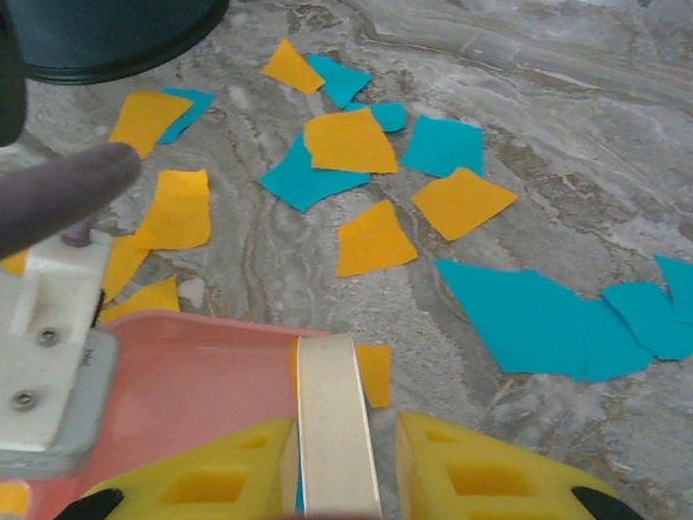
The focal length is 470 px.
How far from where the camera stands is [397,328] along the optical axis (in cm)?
27.4

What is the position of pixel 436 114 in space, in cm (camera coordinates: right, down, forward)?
(6.9, -11.2, 36.2)

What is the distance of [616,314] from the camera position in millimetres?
270

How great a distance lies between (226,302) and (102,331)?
13.7 centimetres

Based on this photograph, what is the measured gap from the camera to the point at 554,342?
0.265 m

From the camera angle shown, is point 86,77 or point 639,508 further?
point 86,77

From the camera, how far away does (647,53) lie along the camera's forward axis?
15.20 inches

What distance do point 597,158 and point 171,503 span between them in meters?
0.351

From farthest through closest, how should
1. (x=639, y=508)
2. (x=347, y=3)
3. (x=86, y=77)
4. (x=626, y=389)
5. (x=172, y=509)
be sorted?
(x=347, y=3)
(x=86, y=77)
(x=626, y=389)
(x=639, y=508)
(x=172, y=509)

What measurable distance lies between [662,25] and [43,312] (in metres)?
0.498

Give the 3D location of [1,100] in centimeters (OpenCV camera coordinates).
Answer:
(-6.6, -3.0, 8.8)

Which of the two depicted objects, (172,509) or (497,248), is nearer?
(172,509)

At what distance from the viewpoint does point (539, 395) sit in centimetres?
25.0

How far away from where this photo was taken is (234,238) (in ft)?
1.027

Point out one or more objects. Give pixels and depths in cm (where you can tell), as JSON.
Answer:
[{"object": "cream strip", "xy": [330, 409]}, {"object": "counter", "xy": [580, 114], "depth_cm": 35.4}, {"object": "paper scraps", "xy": [351, 141], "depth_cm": 34.9}]

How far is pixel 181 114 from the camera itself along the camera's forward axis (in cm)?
37.7

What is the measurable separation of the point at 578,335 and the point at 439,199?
12.1 cm

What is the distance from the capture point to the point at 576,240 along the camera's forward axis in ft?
0.978
